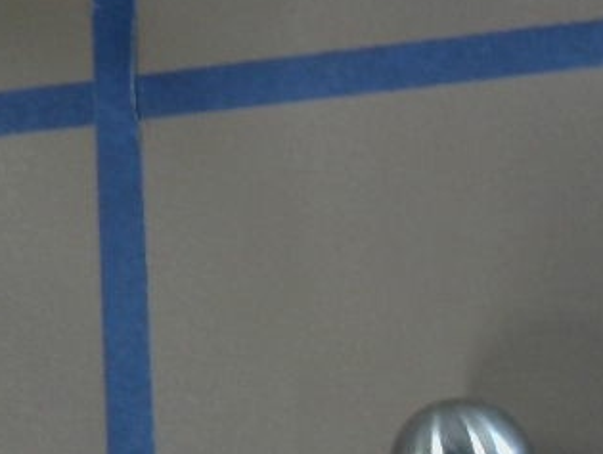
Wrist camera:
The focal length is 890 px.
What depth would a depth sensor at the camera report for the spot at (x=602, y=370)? 16.3 centimeters
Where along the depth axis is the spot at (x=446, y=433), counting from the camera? 14.7 centimeters
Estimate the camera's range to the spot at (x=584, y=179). 17.0 centimeters
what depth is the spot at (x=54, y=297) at 19.2 centimeters
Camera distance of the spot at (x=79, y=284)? 19.1 centimeters
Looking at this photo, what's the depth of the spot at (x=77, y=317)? 19.0 centimeters
